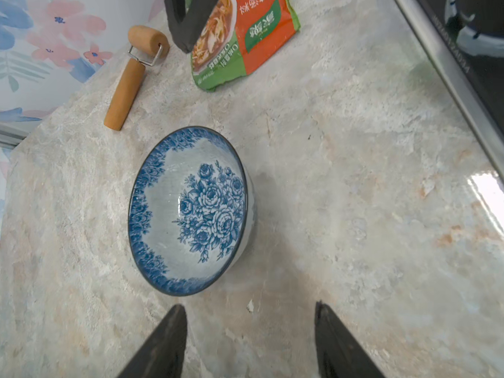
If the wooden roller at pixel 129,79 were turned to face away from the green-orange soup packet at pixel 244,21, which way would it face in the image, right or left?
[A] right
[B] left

B

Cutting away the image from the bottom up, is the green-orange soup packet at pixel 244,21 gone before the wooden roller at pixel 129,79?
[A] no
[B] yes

A

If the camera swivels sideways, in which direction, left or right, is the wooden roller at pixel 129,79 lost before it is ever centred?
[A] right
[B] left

A

